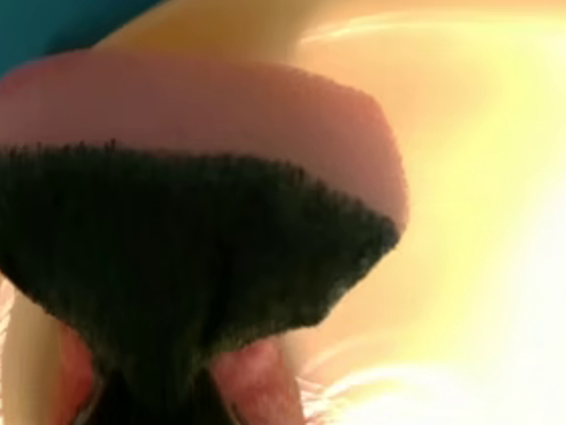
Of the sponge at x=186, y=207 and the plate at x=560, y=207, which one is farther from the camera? the plate
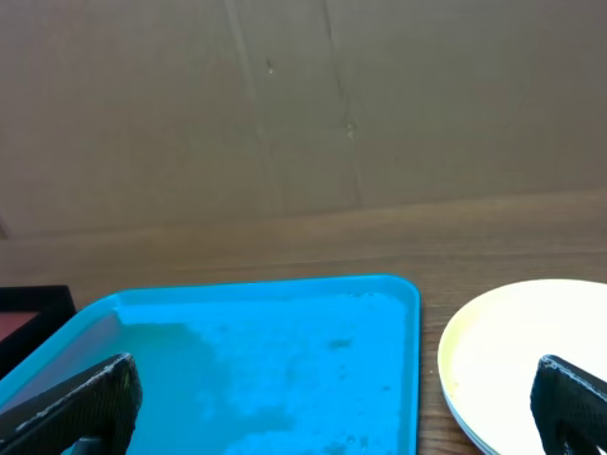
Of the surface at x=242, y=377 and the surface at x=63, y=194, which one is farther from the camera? the surface at x=63, y=194
